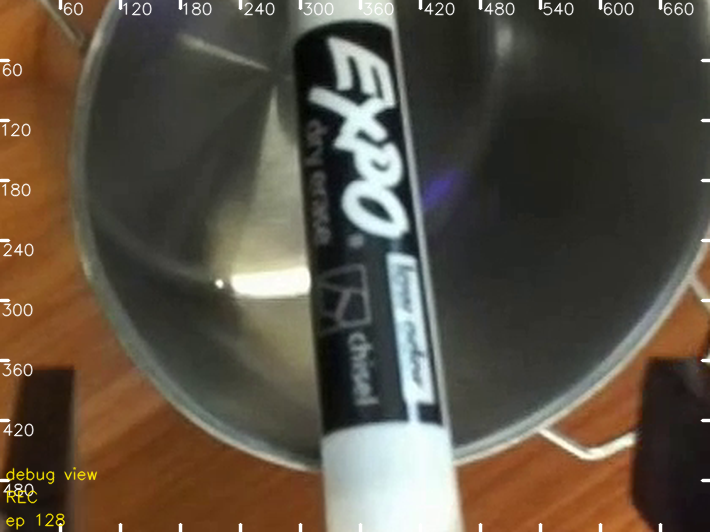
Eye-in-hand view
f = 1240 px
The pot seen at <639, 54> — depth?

192 millimetres

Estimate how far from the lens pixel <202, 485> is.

257 millimetres

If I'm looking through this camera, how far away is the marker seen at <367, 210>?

174 millimetres

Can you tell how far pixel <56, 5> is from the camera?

203 millimetres

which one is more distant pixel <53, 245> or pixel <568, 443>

Pixel <568, 443>

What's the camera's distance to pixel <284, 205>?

225 millimetres

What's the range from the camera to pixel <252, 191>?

223 millimetres

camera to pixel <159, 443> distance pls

250 millimetres

